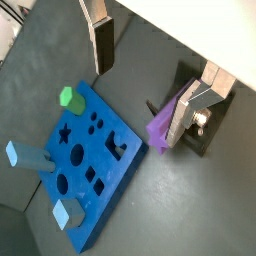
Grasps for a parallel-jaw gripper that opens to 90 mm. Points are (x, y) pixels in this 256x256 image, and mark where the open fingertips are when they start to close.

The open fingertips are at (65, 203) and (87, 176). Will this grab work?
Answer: No

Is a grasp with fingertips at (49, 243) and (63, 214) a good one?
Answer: No

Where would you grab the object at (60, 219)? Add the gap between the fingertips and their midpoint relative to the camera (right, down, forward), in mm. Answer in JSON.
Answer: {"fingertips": [[63, 191], [83, 230]], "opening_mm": 83, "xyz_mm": [-111, 130, 335]}

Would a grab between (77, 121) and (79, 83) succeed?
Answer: Yes

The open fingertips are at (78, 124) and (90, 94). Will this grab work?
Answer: No

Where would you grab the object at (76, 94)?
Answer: [[68, 116], [80, 88]]

